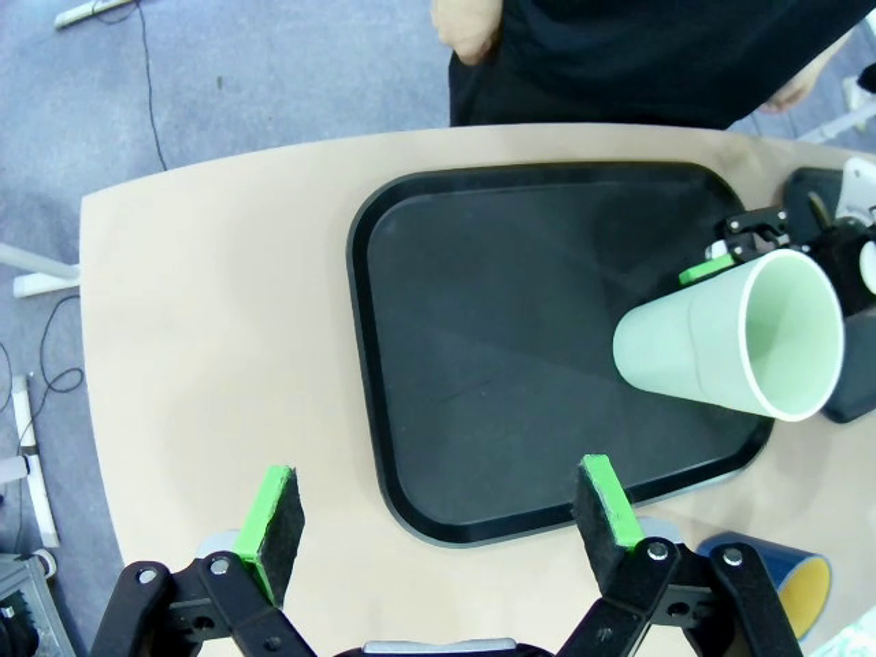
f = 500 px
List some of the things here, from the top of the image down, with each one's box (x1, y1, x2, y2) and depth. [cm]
1. black tray: [348, 163, 772, 543]; 35.0 cm
2. black tray: [783, 168, 876, 423]; 39.6 cm
3. light green cup: [613, 249, 845, 422]; 25.6 cm
4. blue cup: [697, 532, 831, 641]; 28.2 cm

